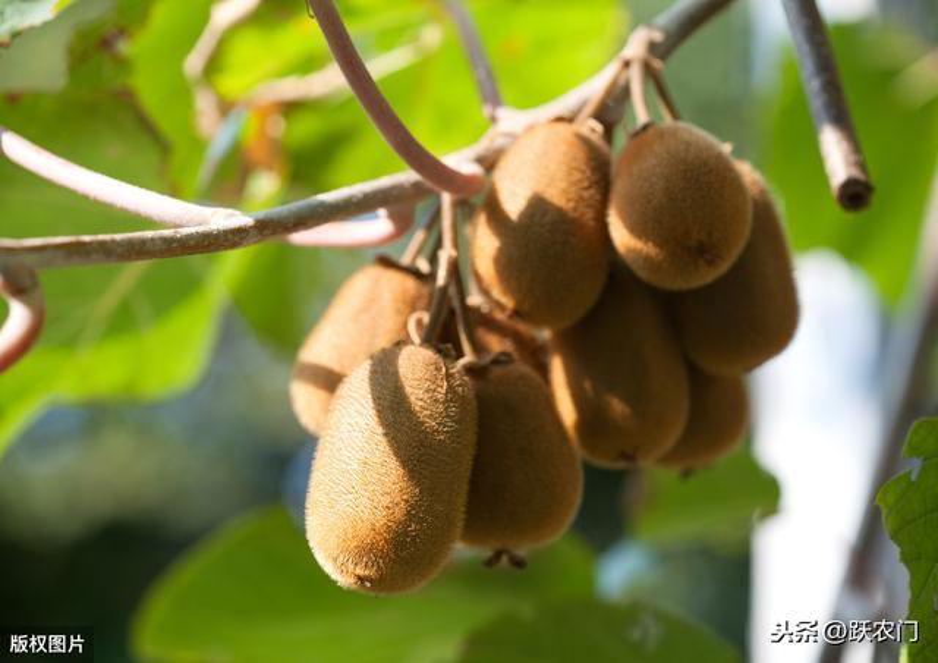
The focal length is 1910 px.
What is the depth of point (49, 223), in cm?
67.1
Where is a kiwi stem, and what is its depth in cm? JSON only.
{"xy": [462, 310], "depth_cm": 53.0}
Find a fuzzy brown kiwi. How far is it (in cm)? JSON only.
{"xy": [392, 473], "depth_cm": 48.0}
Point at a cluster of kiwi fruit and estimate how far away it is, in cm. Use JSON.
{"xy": [554, 354], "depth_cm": 54.4}
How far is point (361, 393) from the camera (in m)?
0.492
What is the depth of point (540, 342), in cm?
55.9
